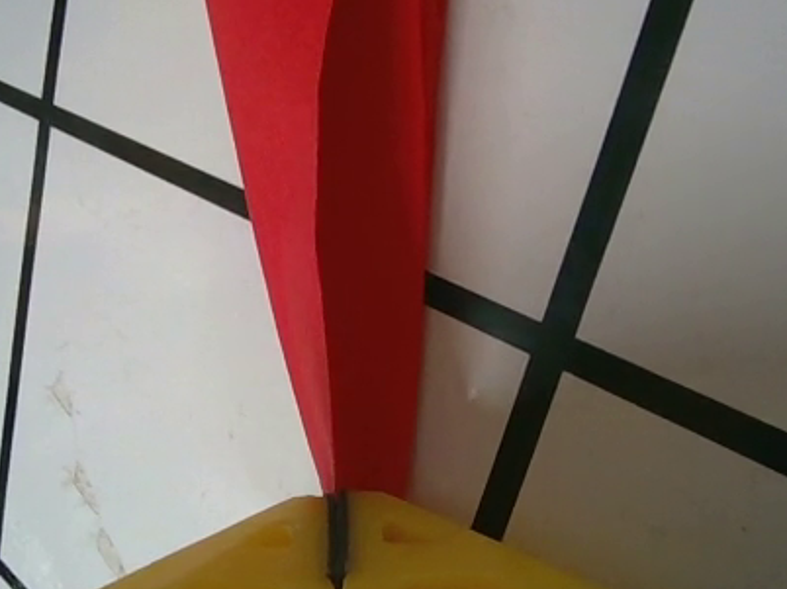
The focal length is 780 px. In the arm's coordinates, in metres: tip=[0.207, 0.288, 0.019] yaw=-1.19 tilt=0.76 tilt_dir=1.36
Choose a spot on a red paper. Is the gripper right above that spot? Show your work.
Red paper: at (353, 167)
Spot straight below the gripper: (391, 510)
Offset right in the picture ≈ 0.001 m
Offset up in the picture ≈ 0.045 m
Picture right, in the arm's axes = (cos(yaw), sin(yaw)) = (cos(-1.19), sin(-1.19)) = (0.372, -0.928)
Picture up, in the arm's axes = (-sin(yaw), cos(yaw)) = (0.928, 0.372)
Move = offset right × picture right + offset up × picture up = 0.001 × (0.372, -0.928) + 0.045 × (0.928, 0.372) = (0.042, 0.016) m
Target = tip + move = (0.207, 0.288) + (0.042, 0.016) = (0.249, 0.304) m
Distance to move = √(0.042² + 0.016²) = 0.045 m
Lined up (within 0.02 m)? 0.045 ≥ 0.02, so no
